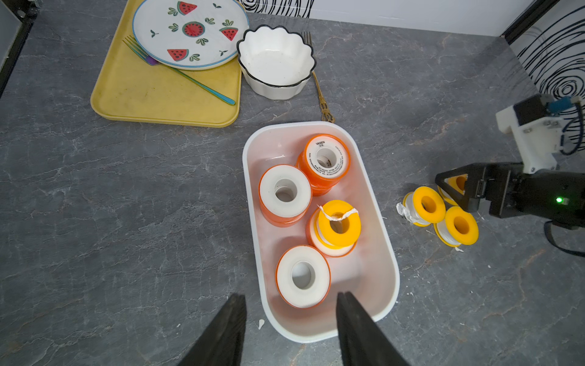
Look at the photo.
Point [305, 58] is 30mm above the tabletop.
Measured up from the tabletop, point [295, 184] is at 54mm.
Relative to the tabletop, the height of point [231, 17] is 19mm.
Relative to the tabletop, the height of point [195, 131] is 0mm.
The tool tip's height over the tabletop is 199mm.
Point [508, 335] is 0mm above the tabletop.
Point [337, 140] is 54mm above the tabletop.
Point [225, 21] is 16mm above the tabletop.
